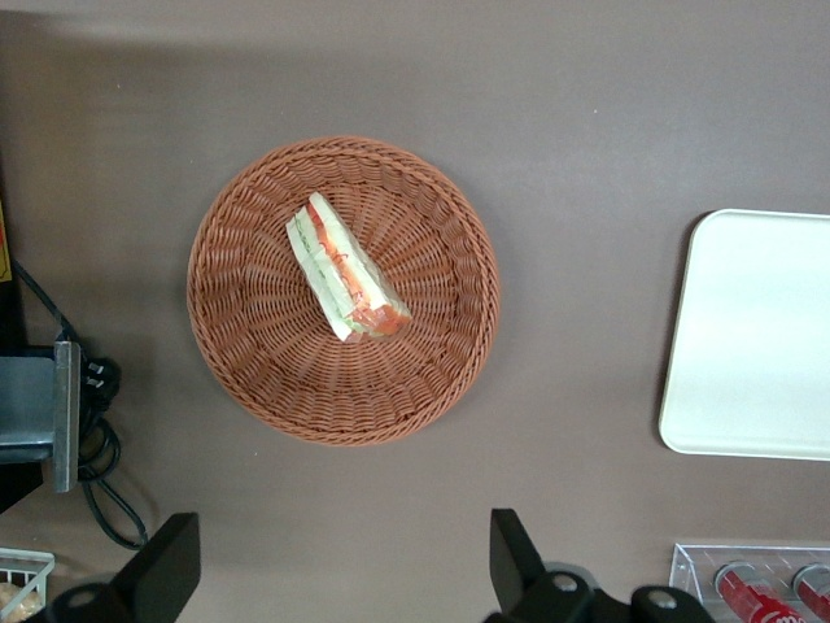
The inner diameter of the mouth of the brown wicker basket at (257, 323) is 27 cm.
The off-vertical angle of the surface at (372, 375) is 86°.
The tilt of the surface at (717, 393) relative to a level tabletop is 1°.
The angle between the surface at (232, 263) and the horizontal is 60°.
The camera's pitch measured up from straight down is 11°.
